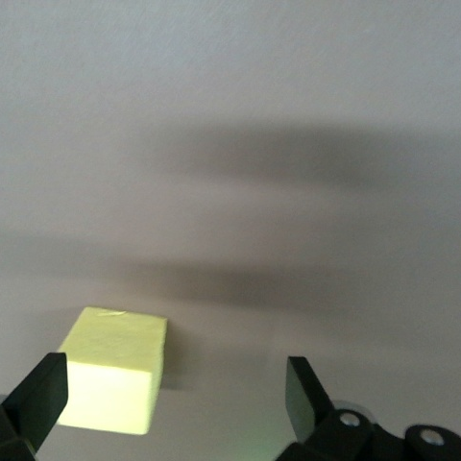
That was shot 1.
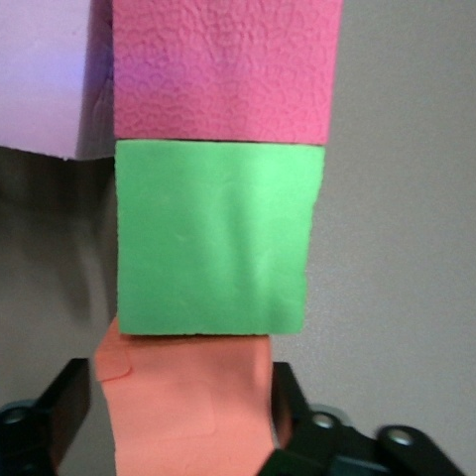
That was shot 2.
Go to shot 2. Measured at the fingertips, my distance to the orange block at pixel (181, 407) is 0.034 meters.
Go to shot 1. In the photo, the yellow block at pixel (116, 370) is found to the left of the gripper.
